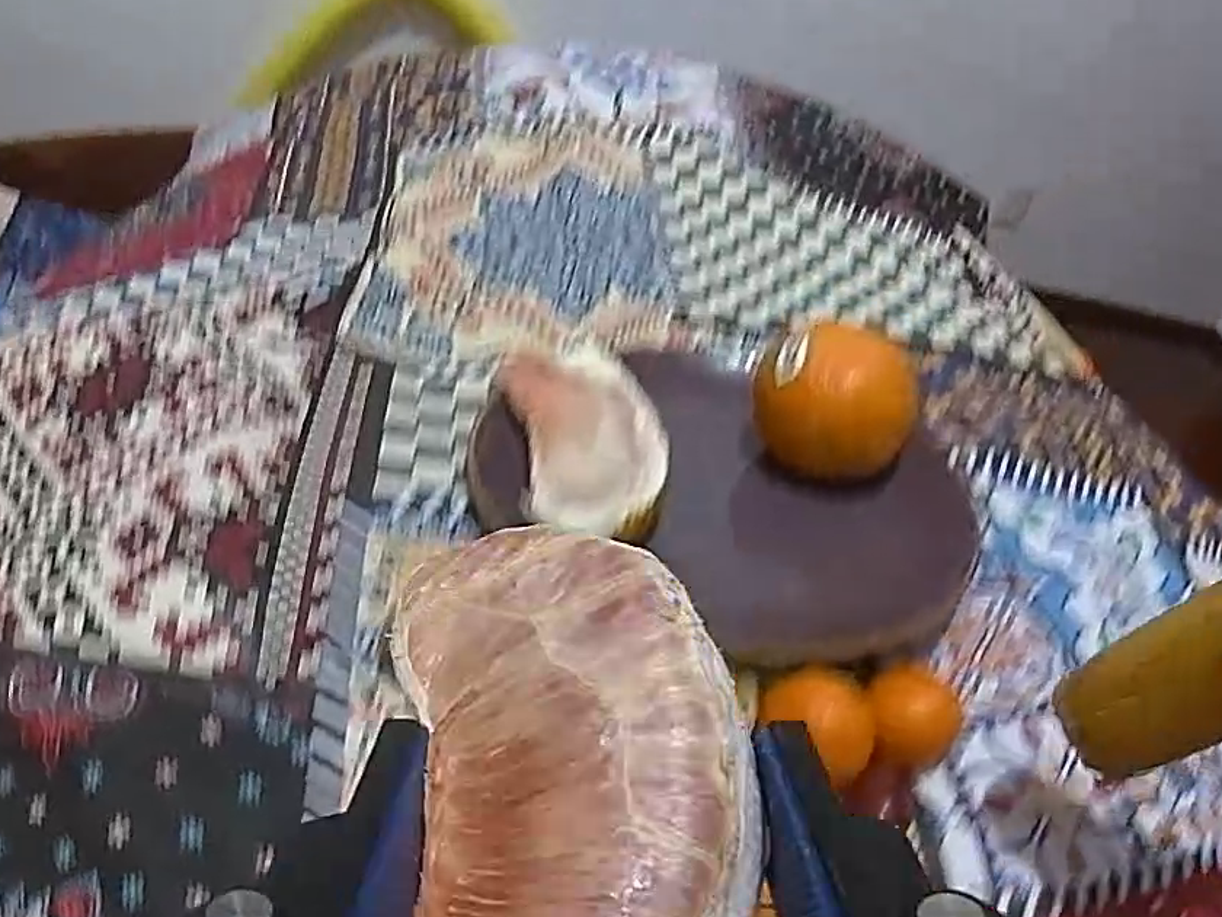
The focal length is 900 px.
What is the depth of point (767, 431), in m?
0.35
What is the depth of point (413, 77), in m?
0.61
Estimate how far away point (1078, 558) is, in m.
0.35
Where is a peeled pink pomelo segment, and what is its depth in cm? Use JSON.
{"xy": [594, 798], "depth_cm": 10.5}
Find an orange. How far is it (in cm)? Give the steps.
Position in the image: (835, 396)
Endpoints: (835, 322), (835, 482)
Size in the image = 482 - 322 = 160 px
Real size ≈ 6.4 cm
Distance from the camera = focal length × real size / size in the image = 900 × 6.4 / 160 = 36.0 cm
